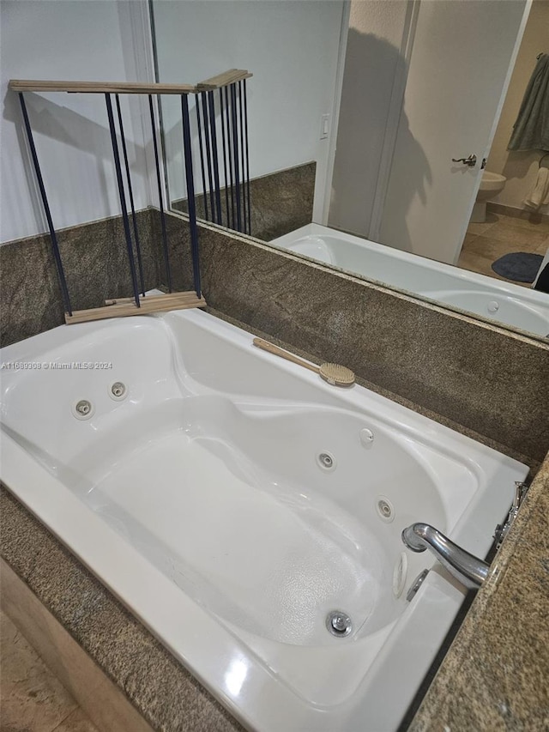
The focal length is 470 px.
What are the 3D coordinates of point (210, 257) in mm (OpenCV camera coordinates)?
(-233, -397, 1695)

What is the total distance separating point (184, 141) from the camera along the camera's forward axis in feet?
5.05

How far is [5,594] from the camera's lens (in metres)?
1.21

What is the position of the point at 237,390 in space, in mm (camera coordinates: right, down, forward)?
(-135, 87, 1677)

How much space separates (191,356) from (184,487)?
0.48 m

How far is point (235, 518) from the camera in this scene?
4.98 feet

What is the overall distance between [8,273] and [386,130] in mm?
1183

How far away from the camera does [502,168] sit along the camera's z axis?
1.07 meters

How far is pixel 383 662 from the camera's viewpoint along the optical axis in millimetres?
788

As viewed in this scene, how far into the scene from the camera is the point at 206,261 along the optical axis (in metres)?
1.72

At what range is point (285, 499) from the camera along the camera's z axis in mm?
1576

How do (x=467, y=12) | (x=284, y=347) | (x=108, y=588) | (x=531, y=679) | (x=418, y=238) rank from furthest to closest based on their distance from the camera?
(x=284, y=347)
(x=418, y=238)
(x=467, y=12)
(x=108, y=588)
(x=531, y=679)

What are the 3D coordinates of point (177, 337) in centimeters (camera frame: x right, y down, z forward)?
(-36, -11, 173)

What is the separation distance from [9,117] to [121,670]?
1354 mm

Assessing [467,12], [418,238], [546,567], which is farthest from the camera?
[418,238]

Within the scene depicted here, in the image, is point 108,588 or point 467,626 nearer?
point 467,626

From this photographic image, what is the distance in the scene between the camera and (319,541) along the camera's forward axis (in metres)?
1.45

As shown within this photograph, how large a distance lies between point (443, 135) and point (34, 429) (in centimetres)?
142

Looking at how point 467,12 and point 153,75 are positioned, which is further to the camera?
point 153,75

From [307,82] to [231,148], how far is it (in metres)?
0.34

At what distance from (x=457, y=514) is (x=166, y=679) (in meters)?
0.71

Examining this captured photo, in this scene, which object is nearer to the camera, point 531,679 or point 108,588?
point 531,679

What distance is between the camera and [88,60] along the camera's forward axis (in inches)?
54.4
